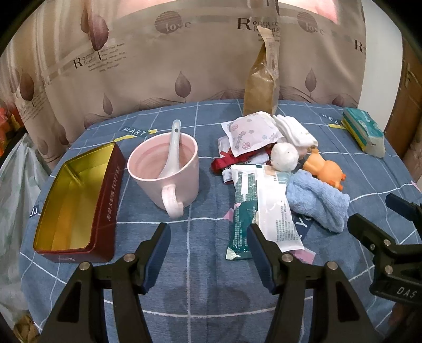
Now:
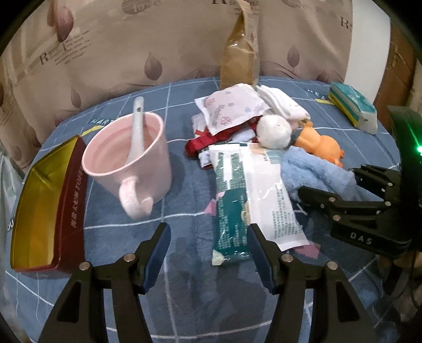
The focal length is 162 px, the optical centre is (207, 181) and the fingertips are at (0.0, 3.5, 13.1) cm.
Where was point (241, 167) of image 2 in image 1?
[255, 184]
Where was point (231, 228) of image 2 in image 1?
[244, 230]
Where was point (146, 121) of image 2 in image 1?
[182, 140]
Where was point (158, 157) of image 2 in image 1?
[192, 171]
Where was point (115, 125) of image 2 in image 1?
[155, 140]
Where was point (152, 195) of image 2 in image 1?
[183, 201]
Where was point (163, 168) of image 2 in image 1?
[194, 180]
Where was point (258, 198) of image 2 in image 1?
[266, 210]
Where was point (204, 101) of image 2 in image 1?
[229, 126]
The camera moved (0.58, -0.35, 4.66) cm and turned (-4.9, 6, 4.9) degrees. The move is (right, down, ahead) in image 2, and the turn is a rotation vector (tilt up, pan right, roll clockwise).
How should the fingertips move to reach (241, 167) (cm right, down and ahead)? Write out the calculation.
Same point in image 1: (255, 184)
Lens distortion: small
With the camera's turn undone = (255, 184) rotated by (4.9, -6, -4.9) degrees = (237, 167)
Parallax in x = 237 − 241 = -4 px, too small to triangulate
Depth ≈ 16.4 cm
Right of the camera = (x − centre x) × depth / focal length = (241 − 207) × 16.4 / 162 = 3.4 cm
Down from the camera = (y − centre y) × depth / focal length = (167 − 181) × 16.4 / 162 = -1.4 cm
Offset = (right, down, depth) − fingertips = (3.4, -1.4, 16.4) − (0.0, 3.5, 13.1) = (3.4, -4.9, 3.3) cm
Between the fingers? no
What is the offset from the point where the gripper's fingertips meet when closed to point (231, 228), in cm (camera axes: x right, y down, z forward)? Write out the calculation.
Same point in image 1: (244, 230)
Lens distortion: too large to triangulate
Depth ≈ 14.0 cm
Right of the camera = (x − centre x) × depth / focal length = (231 − 207) × 14.0 / 162 = 2.1 cm
Down from the camera = (y − centre y) × depth / focal length = (228 − 181) × 14.0 / 162 = 4.1 cm
Offset = (right, down, depth) − fingertips = (2.1, 4.1, 14.0) − (0.0, 3.5, 13.1) = (2.1, 0.6, 0.9) cm
Between the fingers? maybe
